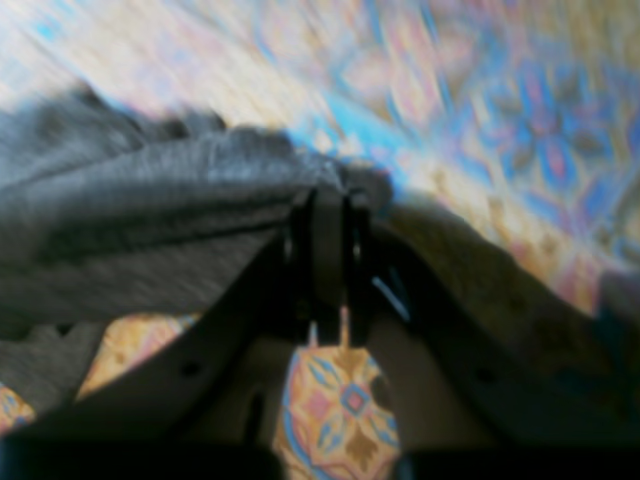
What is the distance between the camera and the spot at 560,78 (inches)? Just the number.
8.6
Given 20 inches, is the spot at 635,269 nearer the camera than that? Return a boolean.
True
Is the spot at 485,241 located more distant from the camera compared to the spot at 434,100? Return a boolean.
False
